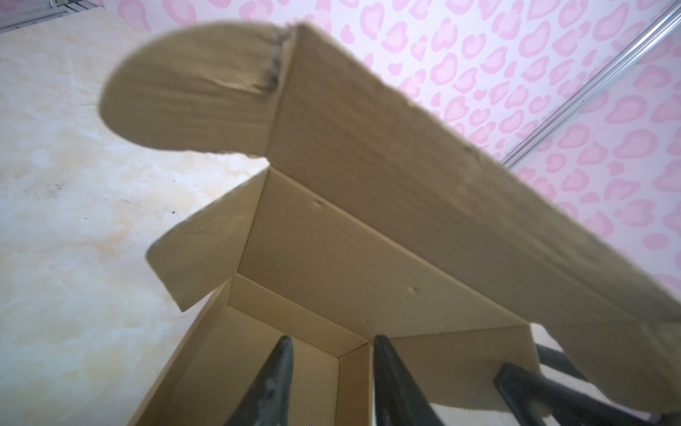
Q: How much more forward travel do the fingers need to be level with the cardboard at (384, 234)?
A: about 17 mm
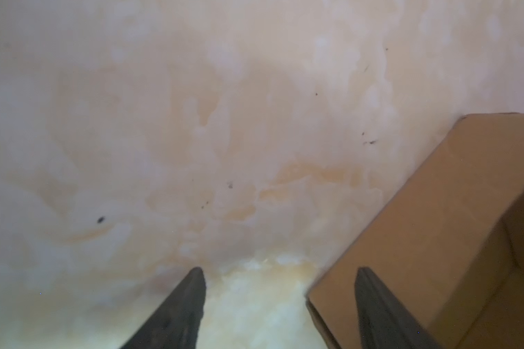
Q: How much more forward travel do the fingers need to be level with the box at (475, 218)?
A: about 20 mm
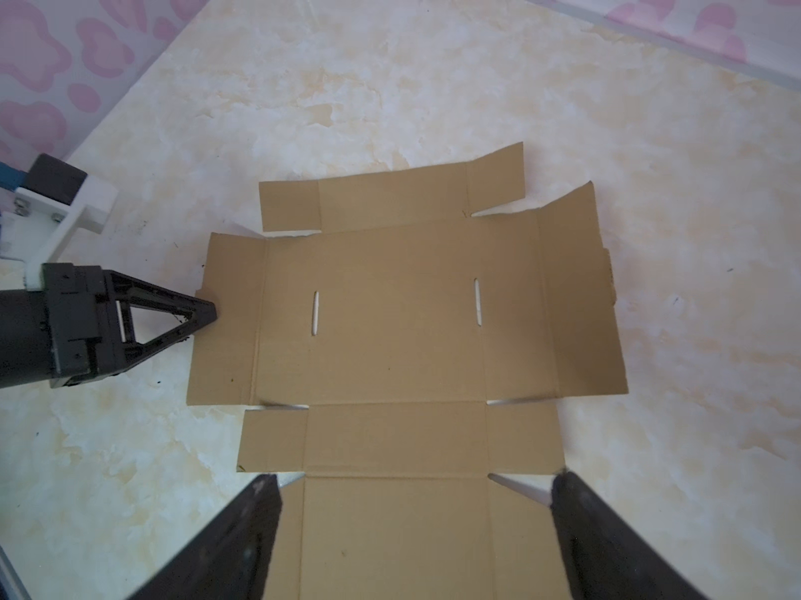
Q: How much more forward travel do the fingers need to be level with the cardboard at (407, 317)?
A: about 195 mm
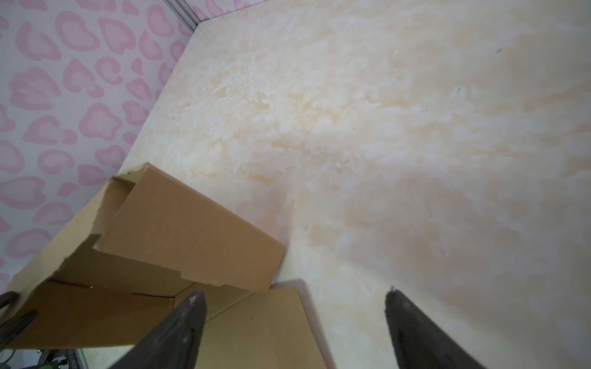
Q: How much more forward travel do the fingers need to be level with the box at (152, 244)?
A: about 38 mm
